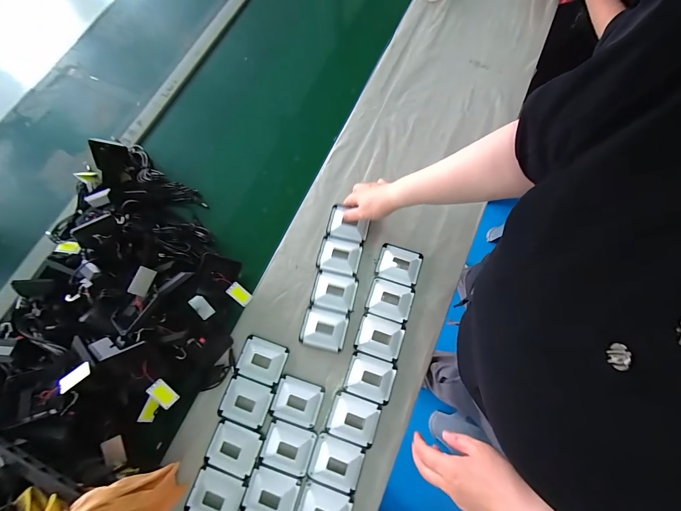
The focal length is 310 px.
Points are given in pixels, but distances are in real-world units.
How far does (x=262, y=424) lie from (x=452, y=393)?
75.4 centimetres

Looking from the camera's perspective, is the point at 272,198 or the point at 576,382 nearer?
the point at 576,382

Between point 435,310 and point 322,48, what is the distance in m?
1.672

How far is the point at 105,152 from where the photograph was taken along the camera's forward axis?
2.035 feet

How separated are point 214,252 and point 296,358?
0.265 metres

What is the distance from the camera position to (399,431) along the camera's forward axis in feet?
1.673

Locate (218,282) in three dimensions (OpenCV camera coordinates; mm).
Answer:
(-223, 49, 563)

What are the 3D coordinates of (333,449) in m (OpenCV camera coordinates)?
(-0.010, 0.307, 0.489)

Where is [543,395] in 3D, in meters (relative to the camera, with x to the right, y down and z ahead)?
(0.208, 0.143, 0.317)

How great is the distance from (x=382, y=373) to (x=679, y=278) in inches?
15.05

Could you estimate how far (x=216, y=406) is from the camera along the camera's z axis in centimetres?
51.7

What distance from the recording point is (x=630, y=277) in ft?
1.061

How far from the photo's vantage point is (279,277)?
584 mm

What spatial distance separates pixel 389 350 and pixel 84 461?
0.488 metres

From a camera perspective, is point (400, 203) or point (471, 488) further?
point (400, 203)

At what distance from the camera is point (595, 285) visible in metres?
0.338

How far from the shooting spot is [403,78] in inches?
28.54

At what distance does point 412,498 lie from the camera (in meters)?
1.156

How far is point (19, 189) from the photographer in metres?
0.678

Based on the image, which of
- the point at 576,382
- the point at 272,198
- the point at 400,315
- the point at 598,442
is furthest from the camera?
the point at 272,198

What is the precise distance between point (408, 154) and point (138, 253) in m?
0.567

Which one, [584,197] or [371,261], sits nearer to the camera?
[584,197]

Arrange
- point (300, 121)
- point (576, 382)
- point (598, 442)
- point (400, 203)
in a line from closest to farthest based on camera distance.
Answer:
point (598, 442)
point (576, 382)
point (400, 203)
point (300, 121)
